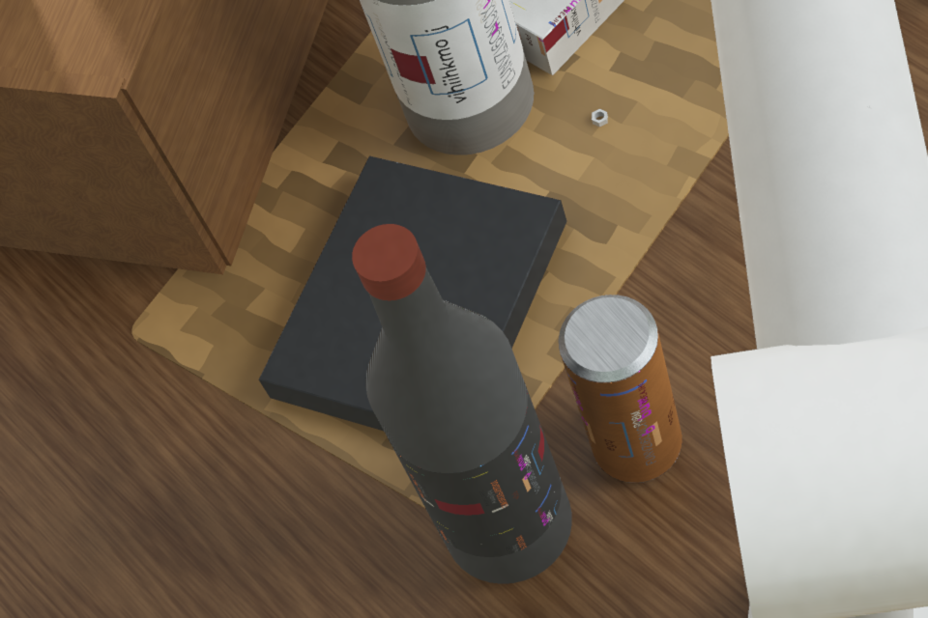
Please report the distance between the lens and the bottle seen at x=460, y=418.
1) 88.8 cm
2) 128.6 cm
1
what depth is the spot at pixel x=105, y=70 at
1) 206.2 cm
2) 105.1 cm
2
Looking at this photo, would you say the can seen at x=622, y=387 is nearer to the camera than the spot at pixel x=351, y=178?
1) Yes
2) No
1
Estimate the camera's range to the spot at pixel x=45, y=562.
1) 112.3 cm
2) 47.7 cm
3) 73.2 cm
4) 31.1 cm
1
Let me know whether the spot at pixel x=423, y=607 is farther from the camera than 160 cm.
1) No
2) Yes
1
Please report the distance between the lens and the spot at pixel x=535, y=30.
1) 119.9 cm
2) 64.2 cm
1
